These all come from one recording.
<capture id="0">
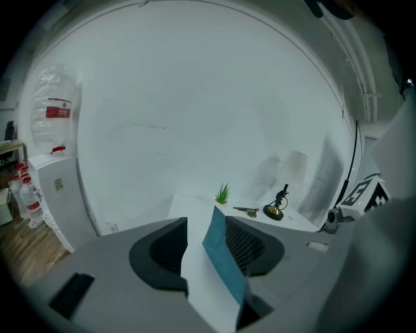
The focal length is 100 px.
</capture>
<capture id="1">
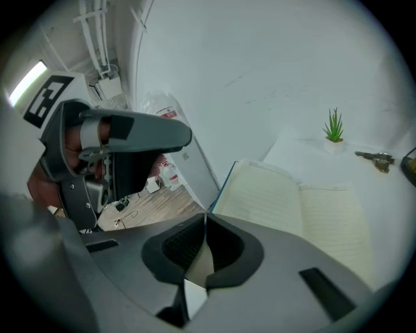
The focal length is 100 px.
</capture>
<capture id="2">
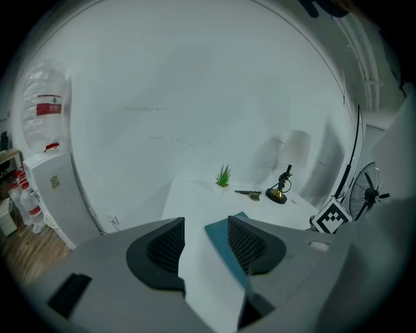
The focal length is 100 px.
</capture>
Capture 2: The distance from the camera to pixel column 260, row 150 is 47.8 centimeters.
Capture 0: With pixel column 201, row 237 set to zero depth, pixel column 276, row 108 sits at 15.3 centimeters.
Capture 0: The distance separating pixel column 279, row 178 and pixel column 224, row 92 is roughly 50.8 centimeters.
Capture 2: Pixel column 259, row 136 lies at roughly 45.1 centimeters from the camera.
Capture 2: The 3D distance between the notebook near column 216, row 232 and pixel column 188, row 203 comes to 14.1 centimeters.
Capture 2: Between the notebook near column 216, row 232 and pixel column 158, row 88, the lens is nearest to the notebook near column 216, row 232.
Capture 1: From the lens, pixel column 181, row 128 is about 8.9 centimeters away.
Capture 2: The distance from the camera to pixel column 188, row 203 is 33.8 centimeters.
